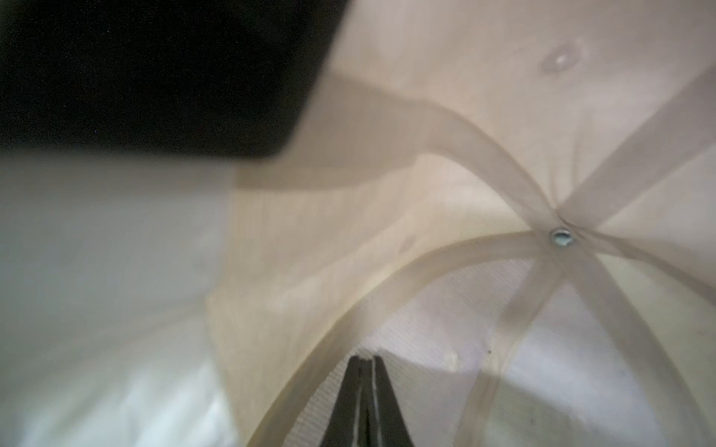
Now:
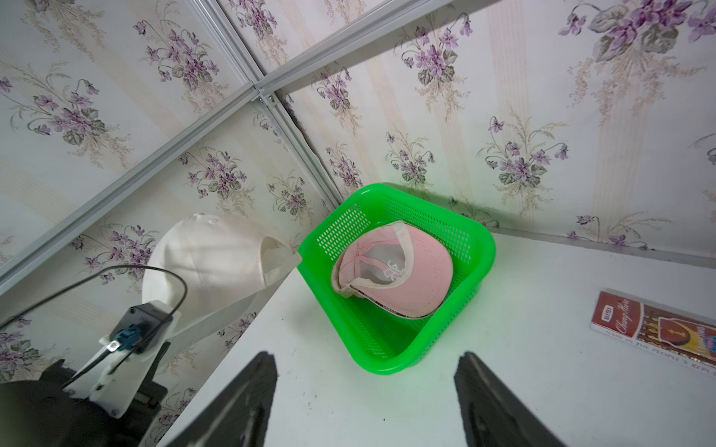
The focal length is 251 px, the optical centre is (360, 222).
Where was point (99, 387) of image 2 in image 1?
moved
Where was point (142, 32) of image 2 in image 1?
out of view
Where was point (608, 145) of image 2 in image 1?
out of view
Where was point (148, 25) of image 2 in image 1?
out of view
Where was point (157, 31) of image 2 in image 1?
out of view
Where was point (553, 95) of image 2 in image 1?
out of view
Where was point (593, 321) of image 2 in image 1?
out of view
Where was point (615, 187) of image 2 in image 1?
out of view
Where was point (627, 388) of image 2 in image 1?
out of view
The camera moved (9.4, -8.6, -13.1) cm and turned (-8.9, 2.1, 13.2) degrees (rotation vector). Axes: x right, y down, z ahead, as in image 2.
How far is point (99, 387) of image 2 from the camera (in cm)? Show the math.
In image 1: it moved, so can't triangulate
Depth ≈ 22.7 cm
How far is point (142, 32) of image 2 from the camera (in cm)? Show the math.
In image 1: out of view, so can't triangulate
Depth ≈ 48.2 cm
